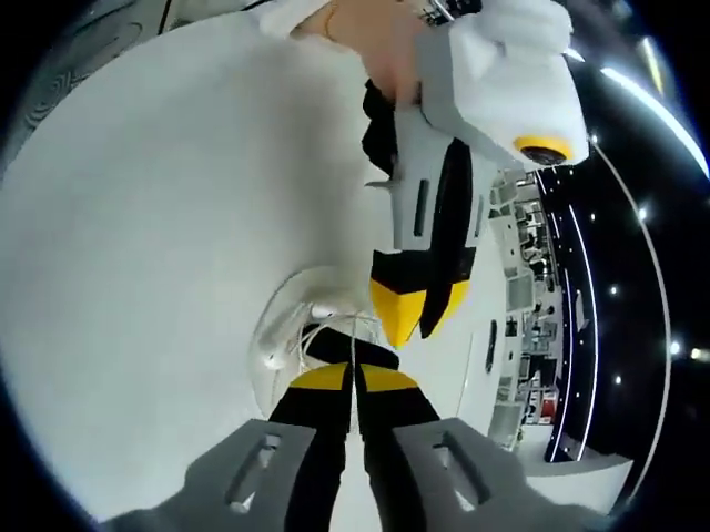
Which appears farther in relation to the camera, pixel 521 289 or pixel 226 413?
pixel 521 289

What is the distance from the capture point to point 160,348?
72 millimetres

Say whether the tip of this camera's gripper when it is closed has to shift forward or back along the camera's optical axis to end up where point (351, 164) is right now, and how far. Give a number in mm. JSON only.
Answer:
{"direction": "forward", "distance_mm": 53}

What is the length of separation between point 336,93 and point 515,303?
243.1 centimetres

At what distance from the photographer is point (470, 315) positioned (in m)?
0.39

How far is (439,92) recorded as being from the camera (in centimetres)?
6.0

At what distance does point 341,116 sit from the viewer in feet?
0.58

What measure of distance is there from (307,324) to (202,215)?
0.09m

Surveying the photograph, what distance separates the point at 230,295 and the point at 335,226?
85mm

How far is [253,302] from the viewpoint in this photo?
111 mm

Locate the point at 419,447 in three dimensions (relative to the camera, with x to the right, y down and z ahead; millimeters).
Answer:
(17, 48, 46)

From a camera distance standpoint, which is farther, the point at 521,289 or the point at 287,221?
the point at 521,289

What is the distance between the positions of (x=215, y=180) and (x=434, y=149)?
10.6 centimetres

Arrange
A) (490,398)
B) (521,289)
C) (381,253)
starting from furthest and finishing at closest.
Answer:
1. (521,289)
2. (490,398)
3. (381,253)

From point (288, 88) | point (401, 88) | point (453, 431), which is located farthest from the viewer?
point (288, 88)

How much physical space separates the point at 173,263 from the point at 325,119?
0.15 metres

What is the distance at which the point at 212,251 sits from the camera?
9.8 cm

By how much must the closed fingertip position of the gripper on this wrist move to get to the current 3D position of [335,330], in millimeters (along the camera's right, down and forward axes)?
(-23, -13, 18)

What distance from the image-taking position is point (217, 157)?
10.0 cm

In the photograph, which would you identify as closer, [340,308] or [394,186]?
[394,186]

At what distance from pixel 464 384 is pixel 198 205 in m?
0.45

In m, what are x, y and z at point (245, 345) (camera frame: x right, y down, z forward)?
(-0.055, 0.041, 0.105)

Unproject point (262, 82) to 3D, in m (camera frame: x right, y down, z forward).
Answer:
(-0.065, -0.129, 0.120)

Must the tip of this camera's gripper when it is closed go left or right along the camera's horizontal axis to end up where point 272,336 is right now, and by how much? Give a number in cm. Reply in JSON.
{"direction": "left", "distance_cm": 5.5}

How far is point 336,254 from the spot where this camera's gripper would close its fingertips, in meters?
0.07

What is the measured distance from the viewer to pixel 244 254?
0.362ft

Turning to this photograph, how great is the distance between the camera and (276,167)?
5.05 inches
